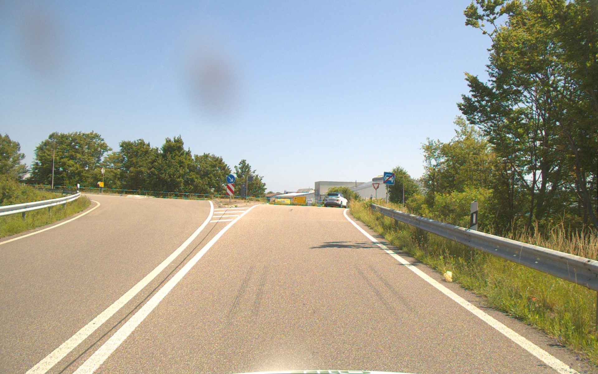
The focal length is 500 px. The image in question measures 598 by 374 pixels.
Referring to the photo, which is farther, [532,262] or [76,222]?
[76,222]

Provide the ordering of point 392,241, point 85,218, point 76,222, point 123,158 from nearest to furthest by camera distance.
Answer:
point 392,241, point 76,222, point 85,218, point 123,158

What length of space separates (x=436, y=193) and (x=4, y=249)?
69.0 feet

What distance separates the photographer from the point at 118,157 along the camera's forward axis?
73027 mm

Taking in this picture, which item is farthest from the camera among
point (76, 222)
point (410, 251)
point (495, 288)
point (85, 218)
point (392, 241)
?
point (85, 218)

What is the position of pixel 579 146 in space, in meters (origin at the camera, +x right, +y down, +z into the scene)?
(6.73, -0.87, 12.27)

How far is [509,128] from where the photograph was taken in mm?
19894

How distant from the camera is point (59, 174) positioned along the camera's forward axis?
72320 millimetres

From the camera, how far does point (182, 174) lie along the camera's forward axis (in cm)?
7279

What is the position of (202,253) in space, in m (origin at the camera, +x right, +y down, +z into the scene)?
(-2.19, 1.44, 10.88)

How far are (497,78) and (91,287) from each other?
50.9ft

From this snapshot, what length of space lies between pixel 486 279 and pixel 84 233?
39.9ft

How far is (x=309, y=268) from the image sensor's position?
360 inches

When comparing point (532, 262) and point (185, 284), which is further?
point (185, 284)

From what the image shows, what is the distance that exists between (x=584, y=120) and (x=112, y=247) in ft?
38.4

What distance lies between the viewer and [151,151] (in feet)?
243

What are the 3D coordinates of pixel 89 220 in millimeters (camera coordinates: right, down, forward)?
(-8708, 1420, 20408)

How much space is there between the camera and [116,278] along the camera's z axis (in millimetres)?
8205

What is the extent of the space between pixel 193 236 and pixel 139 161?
62636 millimetres

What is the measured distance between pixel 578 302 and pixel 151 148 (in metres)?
73.5

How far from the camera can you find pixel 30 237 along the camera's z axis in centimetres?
1412

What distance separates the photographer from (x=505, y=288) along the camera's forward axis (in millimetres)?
6461

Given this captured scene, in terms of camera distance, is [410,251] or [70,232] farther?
[70,232]
